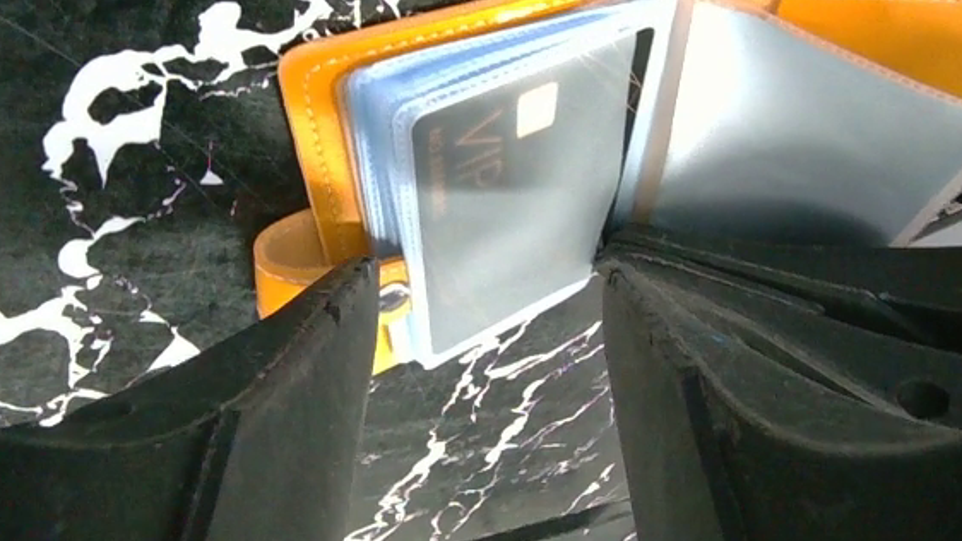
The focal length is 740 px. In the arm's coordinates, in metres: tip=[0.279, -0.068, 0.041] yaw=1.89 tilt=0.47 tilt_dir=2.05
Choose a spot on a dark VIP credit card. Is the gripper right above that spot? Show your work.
Dark VIP credit card: pixel (514, 182)
Going straight down, the gripper lands at: (458, 231)
Error right in the picture: about 0.013 m
Error up in the picture: about 0.008 m
Picture right, in the arm's axes = (cos(yaw), sin(yaw)) = (cos(1.89), sin(1.89)) = (-0.314, 0.949)
Picture up, in the arm's axes = (-sin(yaw), cos(yaw)) = (-0.949, -0.314)
Move = error right * picture right + error up * picture up = 0.013 * (-0.314, 0.949) + 0.008 * (-0.949, -0.314) = (-0.012, 0.010) m
Target = tip + move = (0.279, -0.068) + (-0.012, 0.010) = (0.267, -0.058) m
Length of the move = sqrt((-0.012)^2 + 0.010^2) = 0.016 m
Lined up (within 0.02 m)? 0.016 < 0.02, so yes
